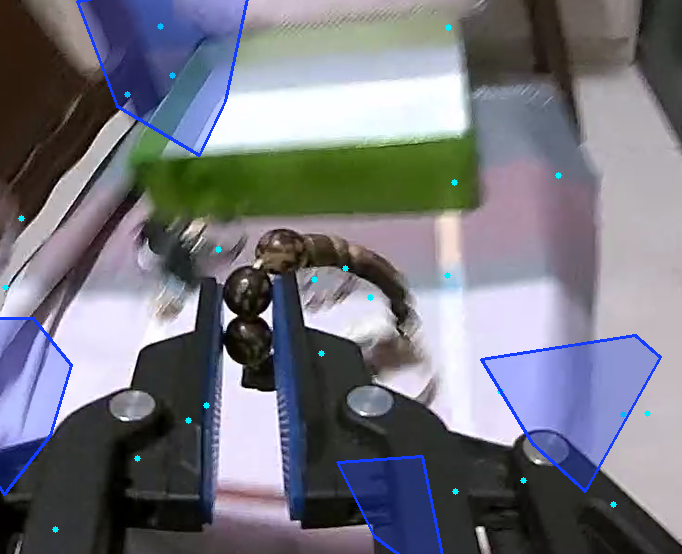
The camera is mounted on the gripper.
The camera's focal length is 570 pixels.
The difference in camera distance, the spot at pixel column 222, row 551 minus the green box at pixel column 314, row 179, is -89 mm.
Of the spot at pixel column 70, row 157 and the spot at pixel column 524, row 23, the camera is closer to the spot at pixel column 70, row 157.
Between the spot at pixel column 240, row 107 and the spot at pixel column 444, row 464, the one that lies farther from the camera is the spot at pixel column 240, row 107.
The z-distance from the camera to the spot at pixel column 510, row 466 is 82 mm.
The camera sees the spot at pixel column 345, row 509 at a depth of 78 mm.
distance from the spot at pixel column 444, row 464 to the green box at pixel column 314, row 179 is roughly 360 mm
